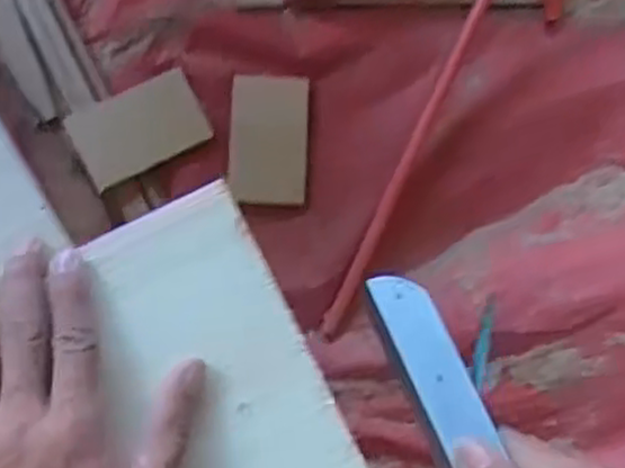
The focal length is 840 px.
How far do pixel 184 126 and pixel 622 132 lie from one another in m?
0.65

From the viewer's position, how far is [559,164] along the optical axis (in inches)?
49.83

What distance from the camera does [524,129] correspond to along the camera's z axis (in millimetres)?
1246

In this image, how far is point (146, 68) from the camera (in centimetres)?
121.8

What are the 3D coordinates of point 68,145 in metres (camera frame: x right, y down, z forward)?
(-0.351, -0.127, 1.190)

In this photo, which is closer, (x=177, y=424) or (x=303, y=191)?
(x=177, y=424)

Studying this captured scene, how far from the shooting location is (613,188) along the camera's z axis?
1272 mm

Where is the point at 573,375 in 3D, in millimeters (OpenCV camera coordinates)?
(387, 210, 1267)

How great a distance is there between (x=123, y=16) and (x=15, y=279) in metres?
0.87

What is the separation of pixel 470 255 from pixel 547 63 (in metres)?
0.31

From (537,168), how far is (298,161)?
354mm

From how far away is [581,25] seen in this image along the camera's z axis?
4.210 ft

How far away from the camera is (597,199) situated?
1274 mm

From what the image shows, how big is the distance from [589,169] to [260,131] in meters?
0.49

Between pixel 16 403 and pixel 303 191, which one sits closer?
pixel 16 403

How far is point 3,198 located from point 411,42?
868 millimetres

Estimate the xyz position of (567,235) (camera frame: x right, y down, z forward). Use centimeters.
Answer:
(37.7, 0.3, 126.7)

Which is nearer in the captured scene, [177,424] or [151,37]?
[177,424]

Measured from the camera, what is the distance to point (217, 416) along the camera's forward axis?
451 mm

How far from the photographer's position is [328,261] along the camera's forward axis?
1.22m

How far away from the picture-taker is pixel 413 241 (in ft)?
4.00
